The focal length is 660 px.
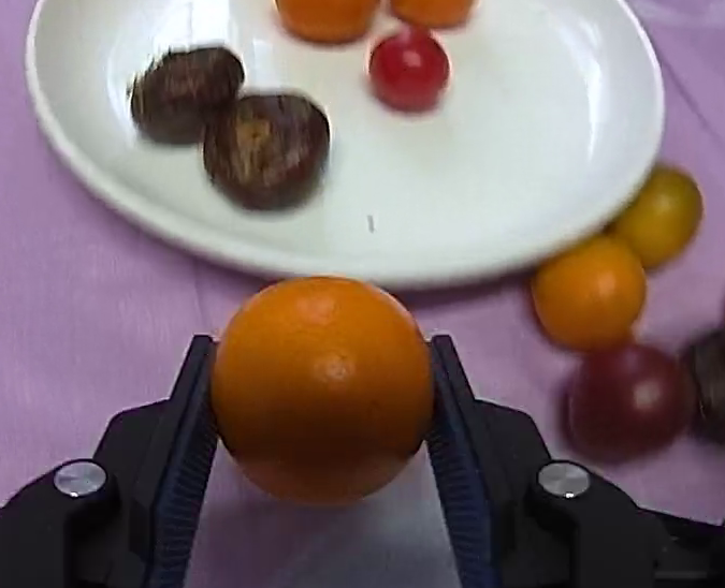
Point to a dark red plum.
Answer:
[627, 400]

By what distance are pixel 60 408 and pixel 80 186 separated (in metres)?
0.08

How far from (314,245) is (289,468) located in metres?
0.12

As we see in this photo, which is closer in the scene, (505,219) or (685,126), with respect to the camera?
(505,219)

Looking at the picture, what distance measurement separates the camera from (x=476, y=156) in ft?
0.80

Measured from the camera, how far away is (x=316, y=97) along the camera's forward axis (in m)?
0.25

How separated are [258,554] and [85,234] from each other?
0.12 metres

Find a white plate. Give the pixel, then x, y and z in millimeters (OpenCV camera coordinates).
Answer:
[502,175], at (52, -43, 240)

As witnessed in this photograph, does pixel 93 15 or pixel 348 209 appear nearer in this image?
pixel 348 209

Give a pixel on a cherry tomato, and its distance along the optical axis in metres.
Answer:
[410,68], 0.232 metres

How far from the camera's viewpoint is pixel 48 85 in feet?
0.67

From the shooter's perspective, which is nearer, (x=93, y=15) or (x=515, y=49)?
(x=93, y=15)

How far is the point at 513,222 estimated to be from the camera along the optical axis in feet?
0.74

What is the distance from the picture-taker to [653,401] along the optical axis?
17.2 cm

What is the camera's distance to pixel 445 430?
0.10 meters

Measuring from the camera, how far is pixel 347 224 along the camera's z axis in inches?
8.60

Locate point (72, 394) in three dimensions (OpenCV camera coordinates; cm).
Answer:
(-8.7, 3.3, 18.5)

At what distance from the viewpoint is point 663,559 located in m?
0.07

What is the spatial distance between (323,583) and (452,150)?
159mm

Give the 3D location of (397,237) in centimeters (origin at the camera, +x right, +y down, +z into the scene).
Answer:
(1.2, -1.9, 21.9)
